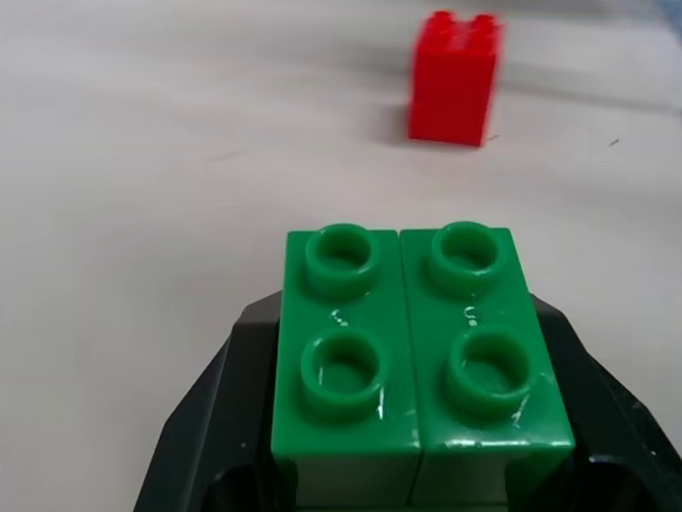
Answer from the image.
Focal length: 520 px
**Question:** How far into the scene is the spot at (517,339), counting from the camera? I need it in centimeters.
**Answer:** Roughly 6.2 cm from the viewpoint.

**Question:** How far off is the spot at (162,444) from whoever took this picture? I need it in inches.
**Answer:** Around 2.4 in.

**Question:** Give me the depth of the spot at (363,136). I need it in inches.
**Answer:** The depth is 8.1 in.

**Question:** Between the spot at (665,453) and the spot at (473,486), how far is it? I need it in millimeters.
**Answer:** approx 23 mm

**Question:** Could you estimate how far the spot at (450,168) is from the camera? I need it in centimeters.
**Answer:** About 19.0 cm.

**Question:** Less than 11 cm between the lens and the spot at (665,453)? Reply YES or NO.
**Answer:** YES.

